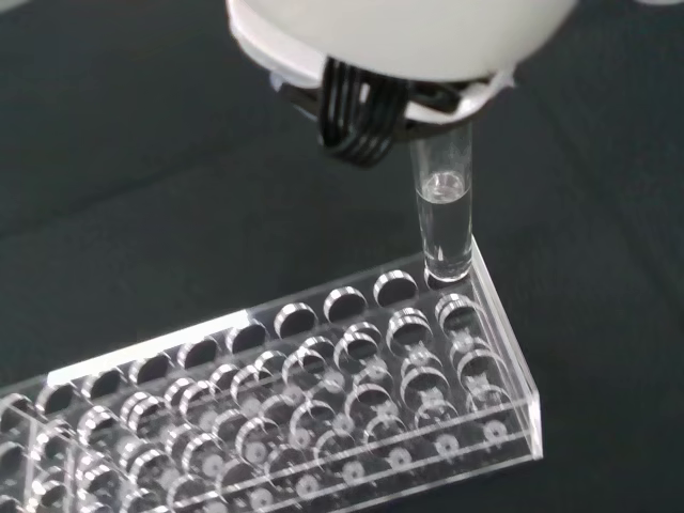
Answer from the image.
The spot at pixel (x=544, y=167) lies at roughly 41 cm from the camera.
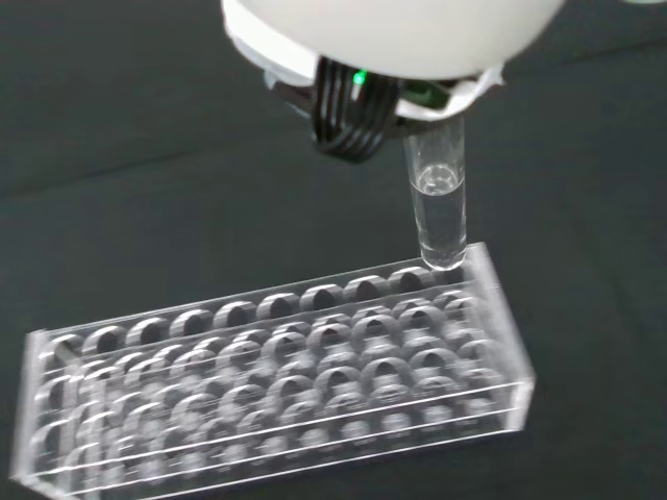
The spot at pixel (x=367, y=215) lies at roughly 46 cm from the camera.
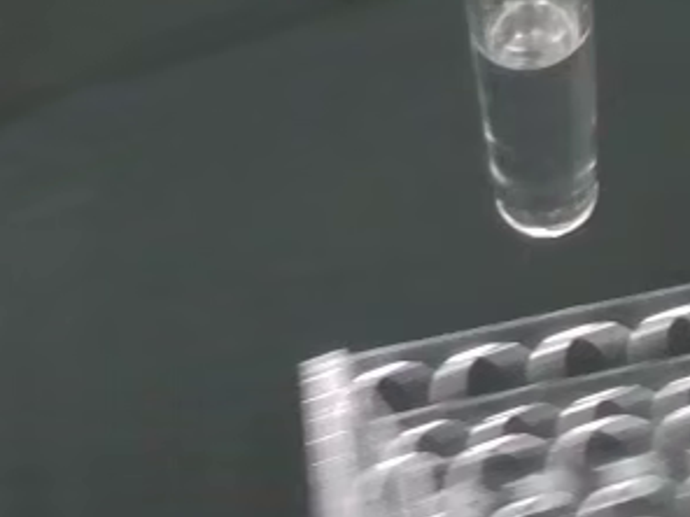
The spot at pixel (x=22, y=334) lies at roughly 48 cm from the camera.
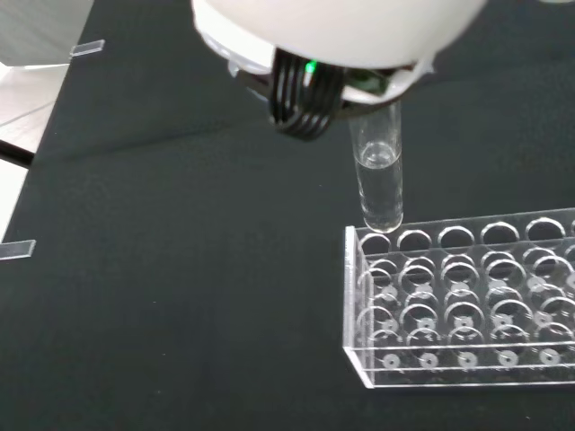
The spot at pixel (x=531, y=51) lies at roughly 48 cm from the camera.
